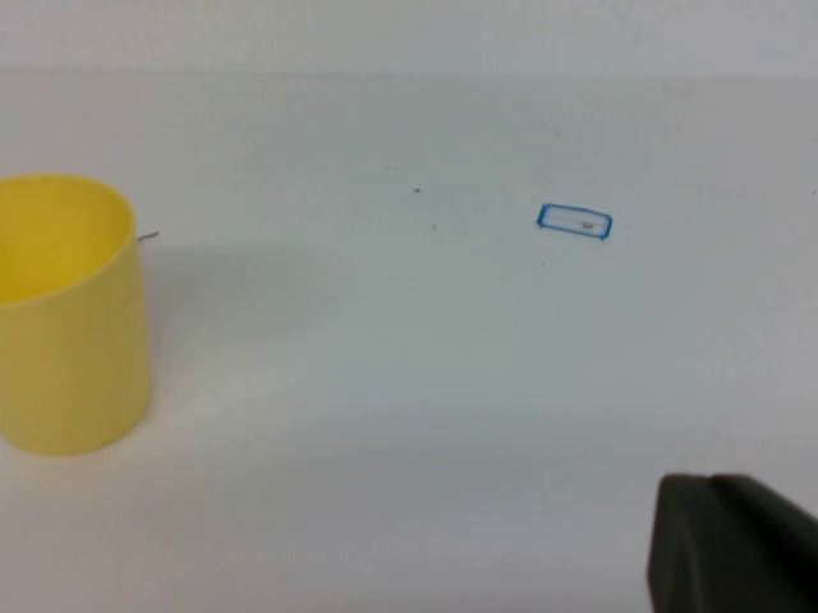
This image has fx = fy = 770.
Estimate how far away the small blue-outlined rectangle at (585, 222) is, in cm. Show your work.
Physical size: about 3.9 cm
Edges: (540, 213), (611, 228)
Size in the image = sqrt((611 - 540)^2 + (228 - 213)^2) = 73 px
Depth = focal length * physical size / size in the image = 770 * 3.9 / 73 = 41.1 cm
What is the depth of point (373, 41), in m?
0.524
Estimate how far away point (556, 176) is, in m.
0.449
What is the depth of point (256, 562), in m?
0.268
